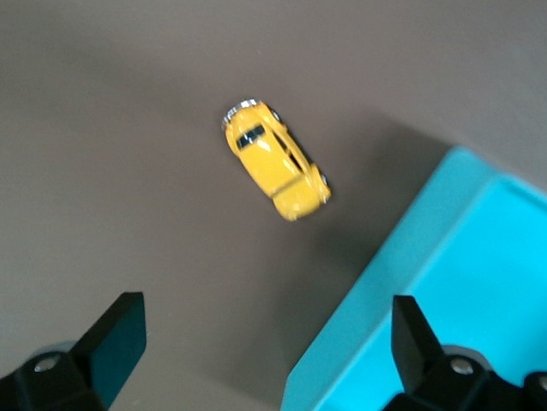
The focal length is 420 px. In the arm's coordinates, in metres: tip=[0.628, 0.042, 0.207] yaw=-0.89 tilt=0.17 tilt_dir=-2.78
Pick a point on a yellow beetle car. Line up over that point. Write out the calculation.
Yellow beetle car: pixel (293, 182)
Going straight down, the gripper lands at: (295, 163)
Offset right in the image: about -0.002 m
Offset up in the image: about -0.015 m
Image right, in the arm's axes = (cos(yaw), sin(yaw)) = (cos(-0.89), sin(-0.89)) = (0.629, -0.777)
Image up, in the arm's axes = (-sin(yaw), cos(yaw)) = (0.777, 0.629)
Move = offset right * image right + offset up * image up = -0.002 * (0.629, -0.777) + (-0.015) * (0.777, 0.629) = (-0.013, -0.008) m
Goal = tip + move = (0.628, 0.042) + (-0.013, -0.008) = (0.615, 0.034) m
Distance to move = sqrt((-0.013)^2 + (-0.008)^2) = 0.015 m
Already lined up (within 0.02 m)? 0.015 < 0.02, so yes
